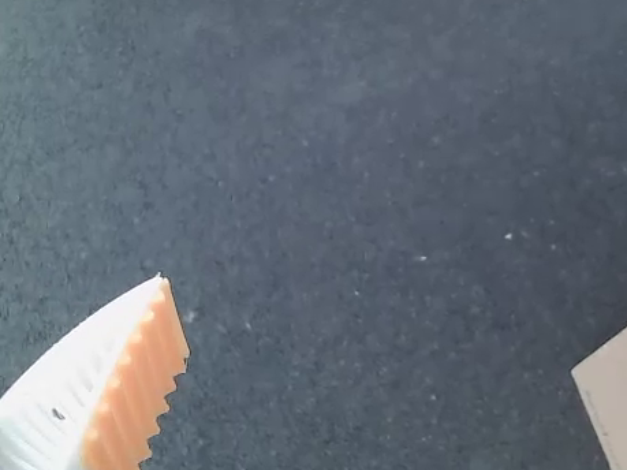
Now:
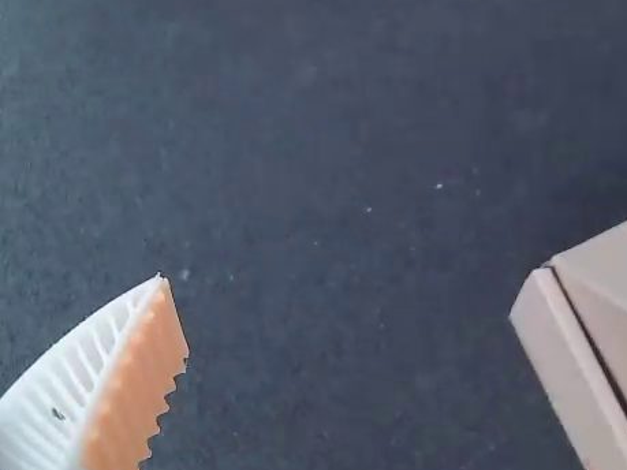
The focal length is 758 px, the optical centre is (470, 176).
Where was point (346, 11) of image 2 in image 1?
[402, 23]
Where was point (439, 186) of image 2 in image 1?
[507, 236]
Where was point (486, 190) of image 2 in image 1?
[562, 245]
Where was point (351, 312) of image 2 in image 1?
[396, 379]
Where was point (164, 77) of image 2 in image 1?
[179, 77]
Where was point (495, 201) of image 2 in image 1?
[571, 258]
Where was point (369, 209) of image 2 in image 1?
[423, 257]
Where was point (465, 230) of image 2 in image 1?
[536, 289]
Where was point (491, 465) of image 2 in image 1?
out of view
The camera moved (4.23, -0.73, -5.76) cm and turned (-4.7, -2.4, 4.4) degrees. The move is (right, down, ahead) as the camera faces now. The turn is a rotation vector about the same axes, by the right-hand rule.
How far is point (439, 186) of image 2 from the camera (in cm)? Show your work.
In image 1: (507, 236)
Lens distortion: small
Without the rotation = (507, 236) rotated by (4.7, 2.4, -4.4) degrees = (541, 170)
Shift in x = 541 - 439 = 102 px
Pixels from centre = 541 - 470 = 71 px
Depth = (focal length · move right - pixels from centre · move ahead) / shift = (758 · 4.23 - 71 · (-5.76)) / 102 = (3206.34 - (-408.96)) / 102 = 3615.3 / 102 = 35.4 cm
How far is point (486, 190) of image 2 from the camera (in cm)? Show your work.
In image 1: (562, 245)
Lens distortion: small
Without the rotation = (562, 245) rotated by (4.7, 2.4, -4.4) degrees = (597, 174)
Shift in x = 597 - 486 = 111 px
Pixels from centre = 597 - 470 = 127 px
Depth = (focal length · move right - pixels from centre · move ahead) / shift = (758 · 4.23 - 127 · (-5.76)) / 111 = (3206.34 - (-731.52)) / 111 = 3937.86 / 111 = 35.5 cm
